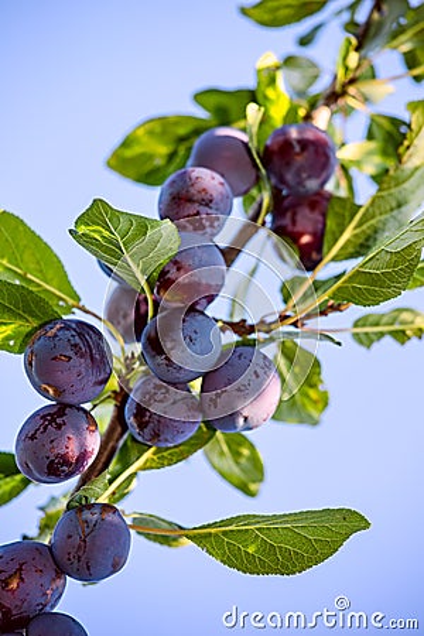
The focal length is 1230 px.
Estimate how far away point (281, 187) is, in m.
0.670
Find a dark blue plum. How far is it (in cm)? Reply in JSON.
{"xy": [240, 390], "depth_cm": 55.4}
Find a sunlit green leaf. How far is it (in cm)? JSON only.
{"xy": [126, 240], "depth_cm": 51.2}
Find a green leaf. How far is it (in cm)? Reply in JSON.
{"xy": [277, 539], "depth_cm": 54.7}
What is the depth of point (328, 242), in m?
0.654
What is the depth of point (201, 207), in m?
0.576
